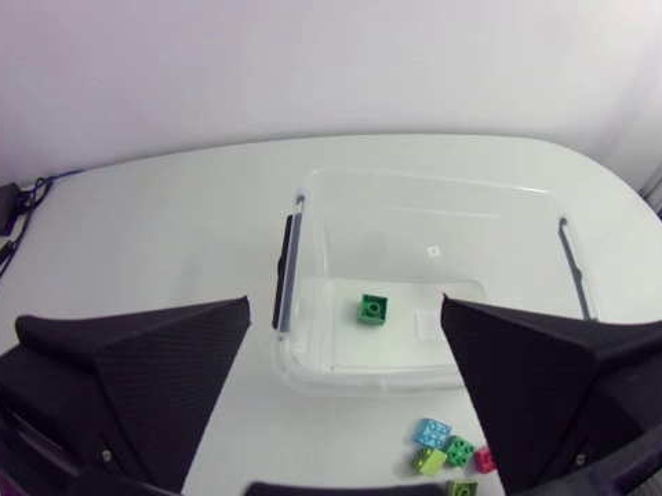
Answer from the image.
Quick check: how far is the container at [495, 248] from point [426, 47]?
A) 0.604 m B) 0.353 m
B) 0.353 m
Depth of point [323, 101] from the viewer?
A) 0.740 m B) 0.509 m
B) 0.509 m
Need depth of point [425, 171] from the camera.
A) 0.800 m B) 0.524 m
B) 0.524 m
Estimate the real-world distance between point [328, 150] and point [137, 228].
A) 0.230 m B) 0.363 m
B) 0.363 m
I need to know: is point [186, 40] nearer the camera than point [426, 47] is?
A) Yes B) No
A) Yes
which is deeper point [590, 66] or the container at [495, 248]
A) point [590, 66] B) the container at [495, 248]
A) point [590, 66]
